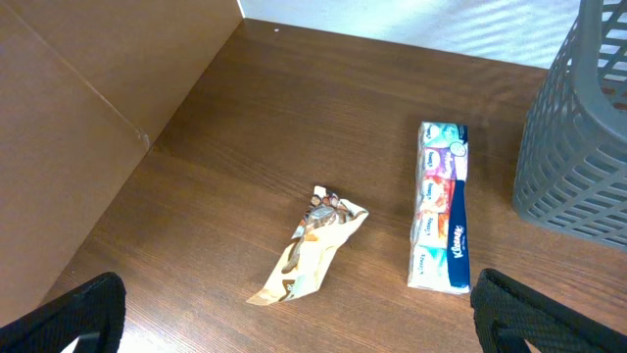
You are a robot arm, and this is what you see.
> In terms of distance from the camera, does the surface at (x=583, y=296) exceed the surface at (x=81, y=222)? Return a boolean.
False
> In this picture, how far from the camera is the surface at (x=460, y=248) (inches)?
~17.0 in
> I want to know how far the surface at (x=586, y=291) is from the camera. Report lengths in inches.
~17.3 in
